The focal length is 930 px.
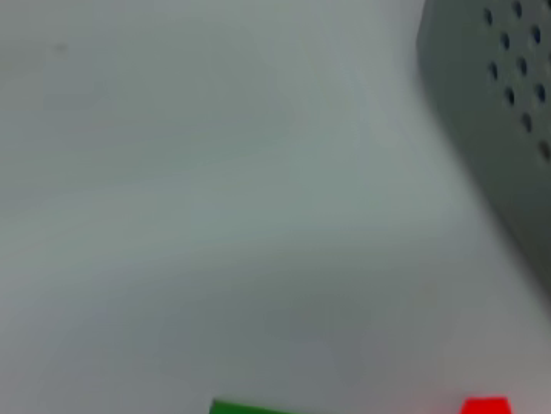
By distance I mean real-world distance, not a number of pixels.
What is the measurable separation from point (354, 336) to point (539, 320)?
0.049m

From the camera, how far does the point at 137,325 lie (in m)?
0.239

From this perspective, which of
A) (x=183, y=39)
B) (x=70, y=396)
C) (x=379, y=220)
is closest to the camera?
(x=70, y=396)

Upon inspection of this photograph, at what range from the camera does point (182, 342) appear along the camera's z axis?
0.237 m

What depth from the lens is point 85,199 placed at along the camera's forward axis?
0.265 metres

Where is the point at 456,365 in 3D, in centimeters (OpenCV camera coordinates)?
(4.5, 4.0, 24.2)

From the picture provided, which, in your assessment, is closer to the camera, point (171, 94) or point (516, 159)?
point (516, 159)

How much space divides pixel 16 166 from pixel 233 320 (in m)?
0.082

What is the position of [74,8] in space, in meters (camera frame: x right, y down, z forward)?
(-0.070, -0.069, 0.320)

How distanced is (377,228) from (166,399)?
0.081 meters

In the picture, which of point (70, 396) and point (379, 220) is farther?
point (379, 220)

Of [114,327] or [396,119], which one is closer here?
[114,327]

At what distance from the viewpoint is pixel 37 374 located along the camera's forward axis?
0.742ft

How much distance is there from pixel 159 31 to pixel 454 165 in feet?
0.358

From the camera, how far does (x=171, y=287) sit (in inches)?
9.75

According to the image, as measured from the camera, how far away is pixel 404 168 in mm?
286

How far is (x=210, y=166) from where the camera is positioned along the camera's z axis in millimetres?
278

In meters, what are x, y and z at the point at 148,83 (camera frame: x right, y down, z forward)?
(-0.041, -0.040, 0.299)

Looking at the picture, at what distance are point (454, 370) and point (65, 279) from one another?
0.103 meters

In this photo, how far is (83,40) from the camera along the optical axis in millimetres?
310

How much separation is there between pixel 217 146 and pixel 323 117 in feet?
0.121

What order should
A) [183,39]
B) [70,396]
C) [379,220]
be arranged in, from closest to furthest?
[70,396] < [379,220] < [183,39]

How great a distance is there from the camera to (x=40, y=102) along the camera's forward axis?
288mm
